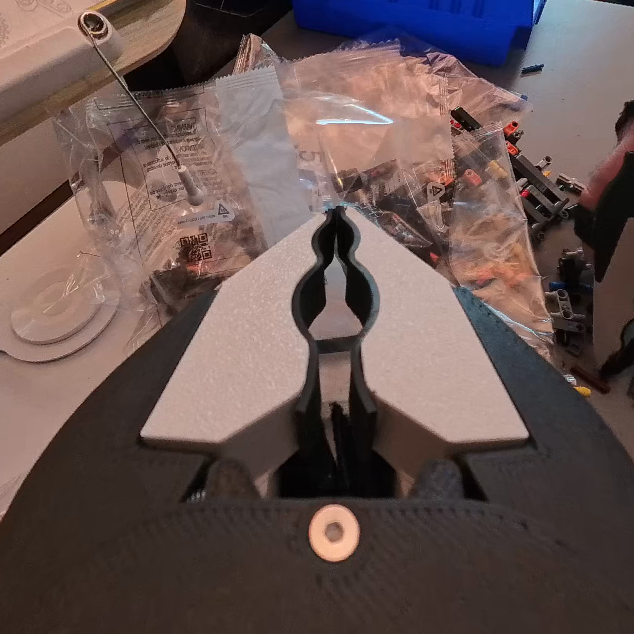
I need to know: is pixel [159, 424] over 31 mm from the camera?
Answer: yes
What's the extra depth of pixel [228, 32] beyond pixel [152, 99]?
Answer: How much farther pixel [228, 32] is than pixel [152, 99] from the camera: 103 mm.
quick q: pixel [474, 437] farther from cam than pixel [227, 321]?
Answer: no
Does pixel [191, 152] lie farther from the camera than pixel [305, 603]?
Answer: yes
